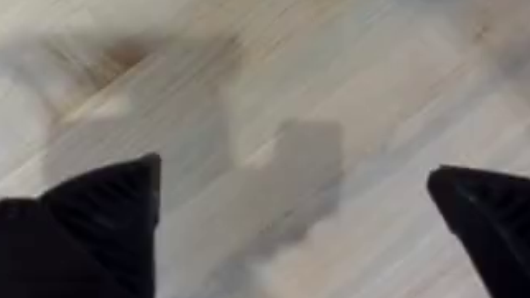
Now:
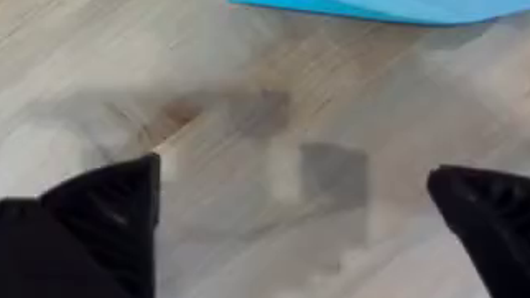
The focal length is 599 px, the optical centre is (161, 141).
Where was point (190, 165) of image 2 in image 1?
[136, 110]
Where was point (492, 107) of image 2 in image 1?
[442, 51]
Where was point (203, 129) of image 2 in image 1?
[149, 72]
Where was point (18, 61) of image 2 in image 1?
out of view
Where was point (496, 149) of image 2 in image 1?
[444, 93]
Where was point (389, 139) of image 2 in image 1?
[339, 83]
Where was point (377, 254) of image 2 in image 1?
[325, 200]
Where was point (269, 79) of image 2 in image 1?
[218, 20]
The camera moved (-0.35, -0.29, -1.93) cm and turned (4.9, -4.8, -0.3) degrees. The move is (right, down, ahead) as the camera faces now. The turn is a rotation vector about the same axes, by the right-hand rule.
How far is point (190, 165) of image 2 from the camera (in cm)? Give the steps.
Same point in image 1: (136, 110)
Lens distortion: small
Without the rotation = (136, 110) rotated by (-4.9, 4.8, 0.3) degrees = (186, 161)
Disparity in x = 186 - 190 = -4 px, too small to triangulate
Depth by eye: about 40.3 cm
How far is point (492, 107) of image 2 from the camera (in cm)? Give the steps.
Same point in image 1: (442, 51)
Lens distortion: small
Without the rotation = (442, 51) rotated by (-4.9, 4.8, 0.3) degrees = (503, 102)
Disparity in x = 503 - 492 = 11 px
Pixels from centre = 503 - 161 = 342 px
Depth = (focal length * move right - pixels from centre * move ahead) / disparity = (599 * (-0.35) - 342 * (-1.93)) / 11 = (-209.65 - (-660.06)) / 11 = 450.41 / 11 = 40.9 cm
